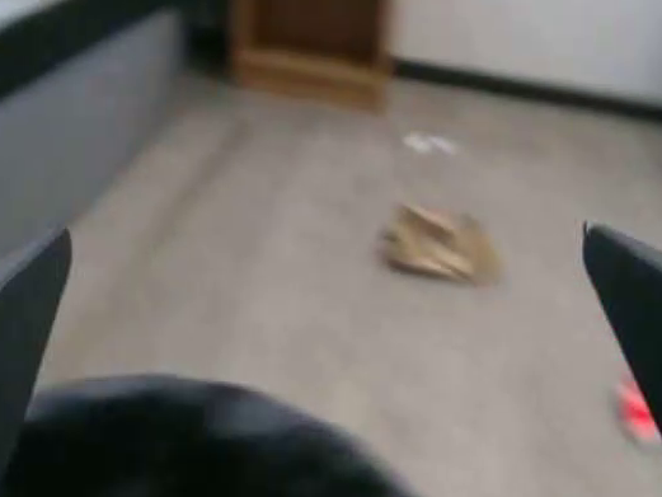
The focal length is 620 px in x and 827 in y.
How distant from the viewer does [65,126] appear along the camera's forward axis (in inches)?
36.95

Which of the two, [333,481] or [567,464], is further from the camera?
[567,464]

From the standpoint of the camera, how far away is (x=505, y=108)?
70.28 inches

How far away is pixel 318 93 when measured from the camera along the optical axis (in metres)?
1.64

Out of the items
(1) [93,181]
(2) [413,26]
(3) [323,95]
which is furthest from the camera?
(2) [413,26]

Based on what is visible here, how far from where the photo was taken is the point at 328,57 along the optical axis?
169.6cm

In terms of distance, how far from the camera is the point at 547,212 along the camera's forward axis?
4.109 feet

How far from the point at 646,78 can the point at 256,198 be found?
123.7 cm

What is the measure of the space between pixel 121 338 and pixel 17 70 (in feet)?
1.02

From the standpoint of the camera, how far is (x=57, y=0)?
868 mm

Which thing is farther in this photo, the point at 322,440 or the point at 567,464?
the point at 567,464

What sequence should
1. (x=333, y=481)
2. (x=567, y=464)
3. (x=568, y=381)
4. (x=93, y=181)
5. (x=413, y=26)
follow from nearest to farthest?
(x=333, y=481) < (x=567, y=464) < (x=568, y=381) < (x=93, y=181) < (x=413, y=26)

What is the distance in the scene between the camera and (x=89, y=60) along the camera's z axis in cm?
99.8

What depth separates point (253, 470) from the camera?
247mm

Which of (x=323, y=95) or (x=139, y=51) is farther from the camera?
(x=323, y=95)

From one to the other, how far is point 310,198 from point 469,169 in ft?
1.32

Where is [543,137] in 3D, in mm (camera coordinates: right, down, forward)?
(530, -211, 1619)

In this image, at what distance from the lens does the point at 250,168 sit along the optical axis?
1249mm

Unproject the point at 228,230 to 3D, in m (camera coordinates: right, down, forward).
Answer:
(-0.175, -0.023, 1.037)

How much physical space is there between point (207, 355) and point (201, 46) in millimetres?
1271

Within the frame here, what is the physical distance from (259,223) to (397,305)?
11.09 inches

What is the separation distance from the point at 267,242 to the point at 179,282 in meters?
0.18

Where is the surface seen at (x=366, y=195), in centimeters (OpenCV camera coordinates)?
(6.6, -7.9, 121.7)
